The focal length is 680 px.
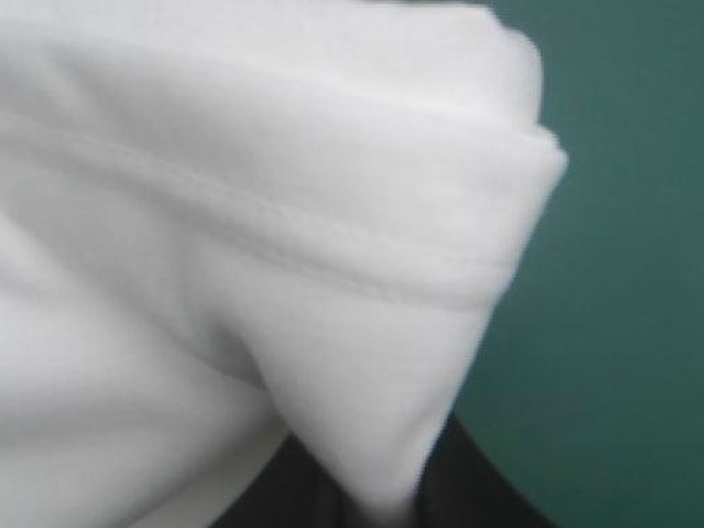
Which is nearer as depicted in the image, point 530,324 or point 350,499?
point 350,499

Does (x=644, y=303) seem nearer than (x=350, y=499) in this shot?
No

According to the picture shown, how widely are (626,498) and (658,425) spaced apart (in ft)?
0.073

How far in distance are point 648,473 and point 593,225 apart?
7.2 cm

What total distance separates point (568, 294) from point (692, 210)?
0.042m

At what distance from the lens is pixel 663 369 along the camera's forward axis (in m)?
0.190

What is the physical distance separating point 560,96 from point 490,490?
13.2 centimetres

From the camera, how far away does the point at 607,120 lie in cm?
18.6

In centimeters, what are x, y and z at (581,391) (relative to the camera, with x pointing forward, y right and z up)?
(19.0, 6.4, -3.6)

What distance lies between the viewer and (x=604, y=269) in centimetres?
18.9

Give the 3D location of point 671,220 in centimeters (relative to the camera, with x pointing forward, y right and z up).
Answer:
(18.8, 8.9, 1.2)

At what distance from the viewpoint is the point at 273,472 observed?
0.089 meters

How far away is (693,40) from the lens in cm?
18.6

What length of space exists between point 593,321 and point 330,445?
12.1cm

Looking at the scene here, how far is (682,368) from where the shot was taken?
0.191 meters

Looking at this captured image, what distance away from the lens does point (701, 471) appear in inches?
7.57

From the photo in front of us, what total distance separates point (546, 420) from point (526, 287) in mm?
38

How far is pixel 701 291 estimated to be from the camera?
190 millimetres

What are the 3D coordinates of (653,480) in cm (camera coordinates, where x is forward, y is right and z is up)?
(19.2, 8.5, -6.1)

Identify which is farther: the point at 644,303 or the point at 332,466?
the point at 644,303

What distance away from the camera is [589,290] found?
189mm
